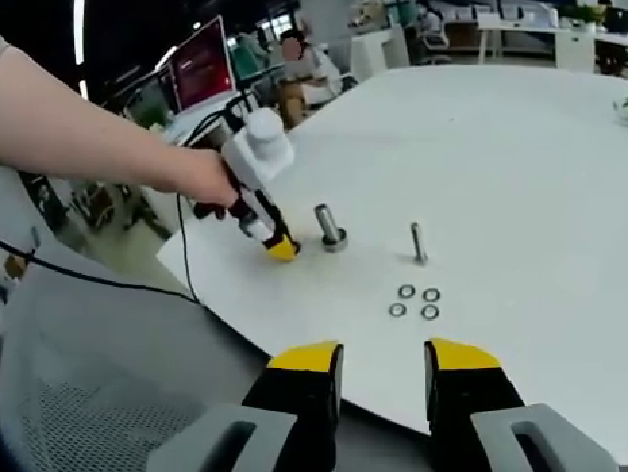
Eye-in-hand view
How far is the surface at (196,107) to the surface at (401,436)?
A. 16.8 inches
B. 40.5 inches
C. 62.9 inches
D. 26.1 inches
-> B
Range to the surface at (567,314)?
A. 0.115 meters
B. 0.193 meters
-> B
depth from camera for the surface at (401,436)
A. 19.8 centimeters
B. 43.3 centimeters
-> A
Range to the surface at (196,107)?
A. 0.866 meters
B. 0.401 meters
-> A
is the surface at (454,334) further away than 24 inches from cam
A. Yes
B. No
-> B
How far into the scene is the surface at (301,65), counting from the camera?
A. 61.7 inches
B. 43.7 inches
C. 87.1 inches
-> C
